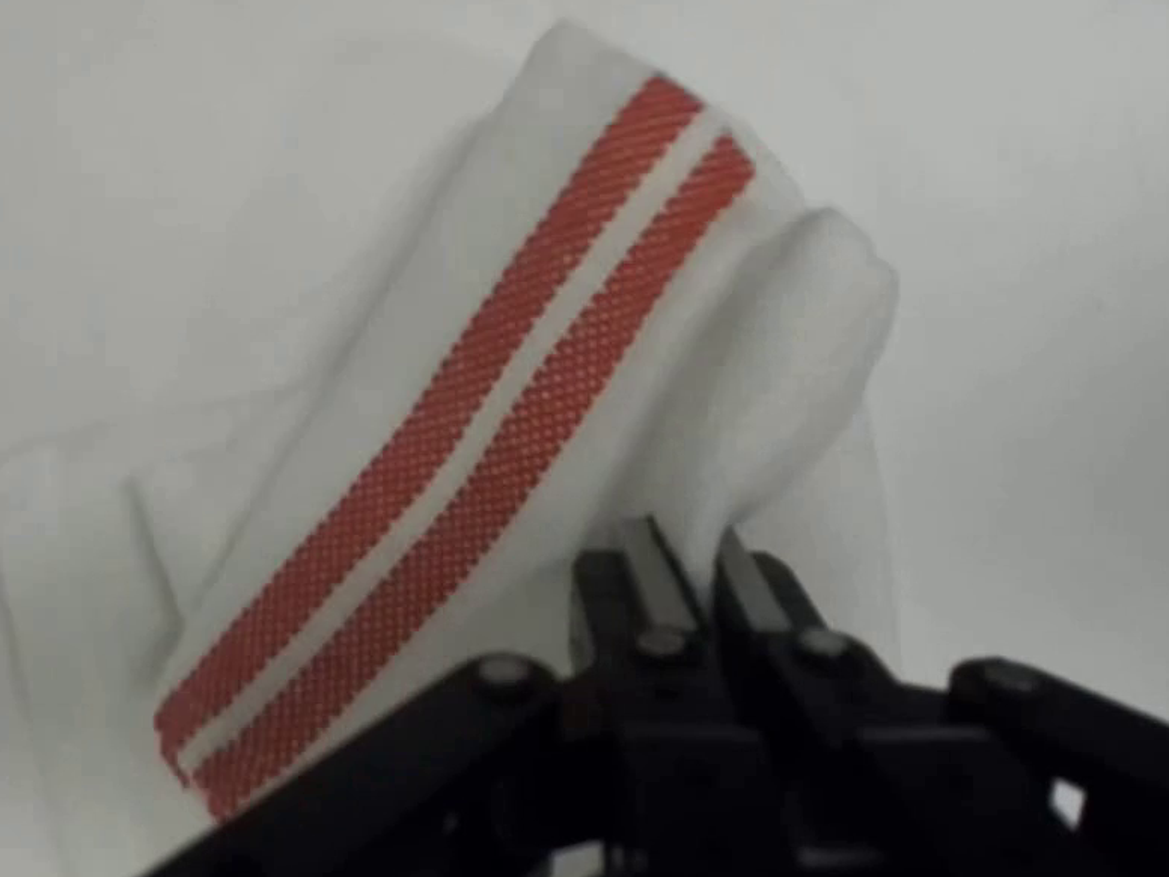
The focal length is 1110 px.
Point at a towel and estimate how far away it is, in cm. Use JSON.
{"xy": [583, 363], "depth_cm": 19.5}
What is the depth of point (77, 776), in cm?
23.5
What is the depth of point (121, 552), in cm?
23.3
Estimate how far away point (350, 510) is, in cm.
20.8
